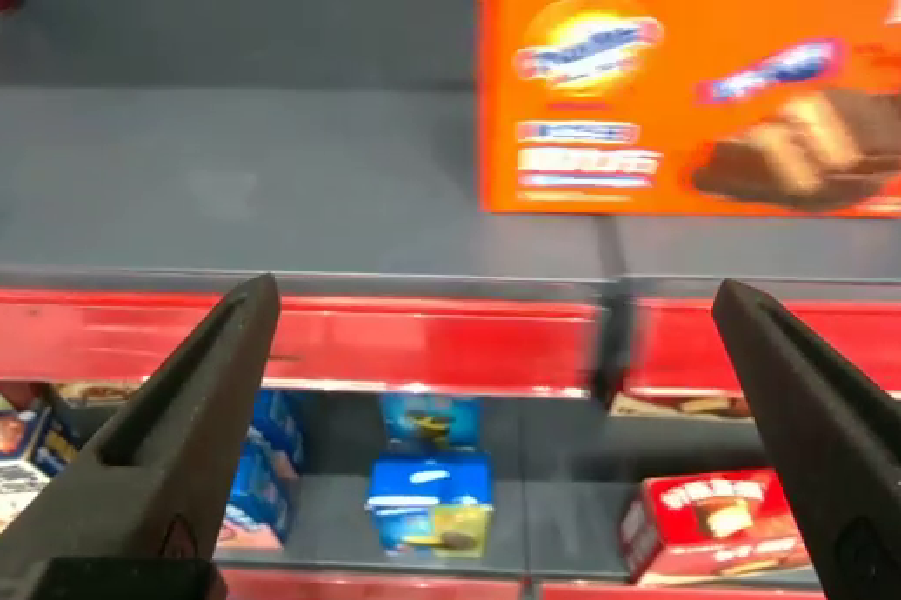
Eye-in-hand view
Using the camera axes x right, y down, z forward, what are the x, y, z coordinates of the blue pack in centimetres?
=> (-2.2, 15.8, 47.0)
